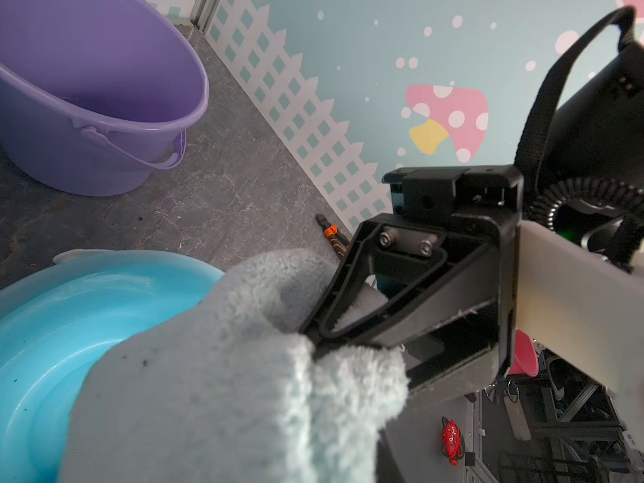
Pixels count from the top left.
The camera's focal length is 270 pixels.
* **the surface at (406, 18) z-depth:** 528 mm
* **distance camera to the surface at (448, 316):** 97 mm
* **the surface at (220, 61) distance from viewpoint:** 689 mm
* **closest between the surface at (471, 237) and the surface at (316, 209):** the surface at (471, 237)
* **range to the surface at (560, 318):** 105 mm
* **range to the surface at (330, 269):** 122 mm
